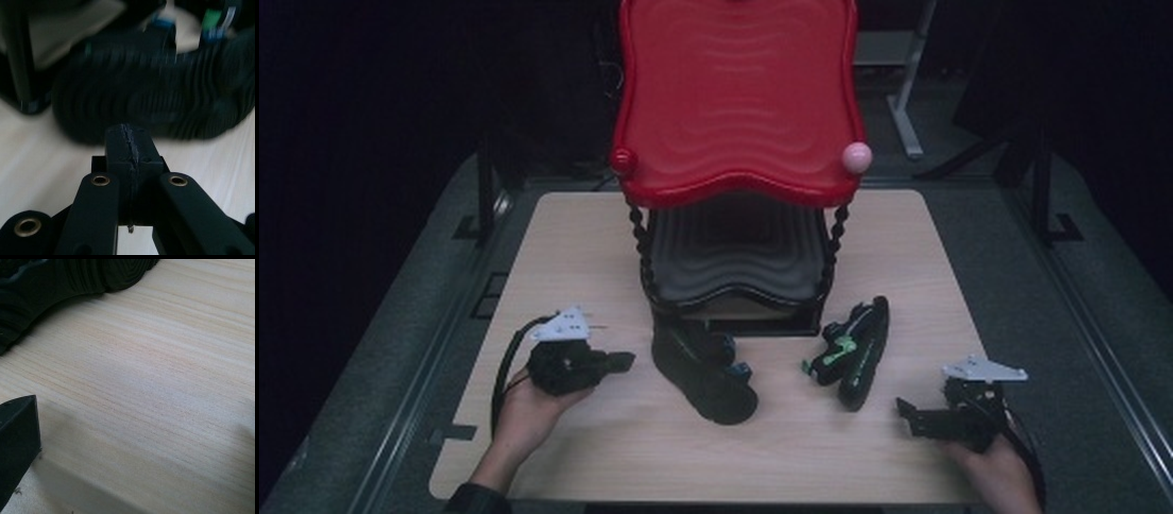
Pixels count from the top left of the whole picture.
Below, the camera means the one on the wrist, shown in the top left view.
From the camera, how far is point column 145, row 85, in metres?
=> 0.167 m
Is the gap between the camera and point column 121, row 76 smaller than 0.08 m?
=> no
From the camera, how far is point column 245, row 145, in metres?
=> 0.229 m
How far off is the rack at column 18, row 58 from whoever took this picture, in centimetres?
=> 14.4 cm
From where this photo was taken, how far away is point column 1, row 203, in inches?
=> 5.9 in
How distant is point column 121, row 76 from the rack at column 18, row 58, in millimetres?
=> 69 mm
